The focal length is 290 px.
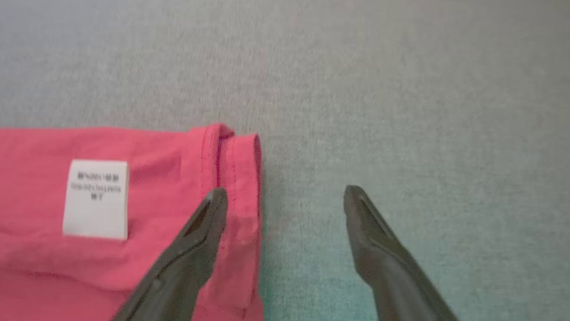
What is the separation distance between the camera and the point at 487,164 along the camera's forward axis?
16.6 centimetres

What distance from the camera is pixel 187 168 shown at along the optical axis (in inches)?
5.58

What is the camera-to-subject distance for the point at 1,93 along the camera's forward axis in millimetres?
199

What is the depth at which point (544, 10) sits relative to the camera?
0.266 m

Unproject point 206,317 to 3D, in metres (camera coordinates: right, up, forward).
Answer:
(-0.033, -0.067, 0.121)

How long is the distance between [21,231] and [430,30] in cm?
28.9

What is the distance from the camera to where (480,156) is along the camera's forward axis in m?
0.169

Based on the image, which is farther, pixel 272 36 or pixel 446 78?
pixel 272 36

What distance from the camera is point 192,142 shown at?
145 millimetres

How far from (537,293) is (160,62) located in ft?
0.841

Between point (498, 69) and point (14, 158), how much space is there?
1.032 ft

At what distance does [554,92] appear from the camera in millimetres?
199

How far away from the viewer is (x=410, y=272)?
0.236 ft

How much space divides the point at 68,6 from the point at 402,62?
0.292 m

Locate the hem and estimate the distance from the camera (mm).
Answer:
[242,173], 139 mm

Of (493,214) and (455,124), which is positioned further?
(455,124)

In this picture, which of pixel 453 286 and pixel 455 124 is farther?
pixel 455 124

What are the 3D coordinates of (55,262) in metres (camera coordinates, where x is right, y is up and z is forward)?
(-0.098, -0.044, 0.121)
